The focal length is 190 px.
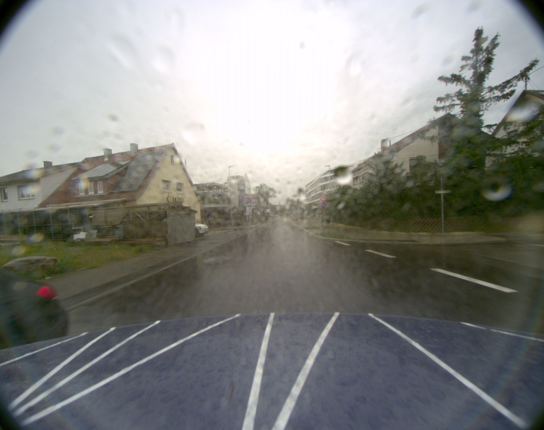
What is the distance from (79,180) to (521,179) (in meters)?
31.1

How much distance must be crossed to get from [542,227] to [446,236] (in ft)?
15.3

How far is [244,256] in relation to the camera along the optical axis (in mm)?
8372

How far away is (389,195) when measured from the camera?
13.6m

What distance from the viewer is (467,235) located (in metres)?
10.1

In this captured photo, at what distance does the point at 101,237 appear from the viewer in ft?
40.1

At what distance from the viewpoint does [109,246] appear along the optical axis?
10663mm

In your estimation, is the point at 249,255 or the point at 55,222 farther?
the point at 55,222

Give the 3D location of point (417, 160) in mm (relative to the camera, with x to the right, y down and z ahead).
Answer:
(8525, -3312, 11277)

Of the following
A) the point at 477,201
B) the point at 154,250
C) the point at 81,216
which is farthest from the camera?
the point at 81,216

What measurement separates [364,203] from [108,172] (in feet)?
73.4

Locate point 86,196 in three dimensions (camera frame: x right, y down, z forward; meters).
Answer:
(-17.28, -1.88, 17.65)

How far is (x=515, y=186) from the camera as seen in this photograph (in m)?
8.70

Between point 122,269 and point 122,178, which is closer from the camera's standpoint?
point 122,269

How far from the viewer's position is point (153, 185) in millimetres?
17203

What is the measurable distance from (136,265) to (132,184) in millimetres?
12601

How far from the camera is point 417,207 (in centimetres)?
1085

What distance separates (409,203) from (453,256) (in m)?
3.48

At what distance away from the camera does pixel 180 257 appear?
28.6 feet

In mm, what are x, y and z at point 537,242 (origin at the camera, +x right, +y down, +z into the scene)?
(11870, 1153, 8566)

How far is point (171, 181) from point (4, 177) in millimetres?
23299

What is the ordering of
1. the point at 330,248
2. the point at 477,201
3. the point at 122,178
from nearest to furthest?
the point at 330,248
the point at 477,201
the point at 122,178

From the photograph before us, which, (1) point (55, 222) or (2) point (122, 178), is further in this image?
(2) point (122, 178)
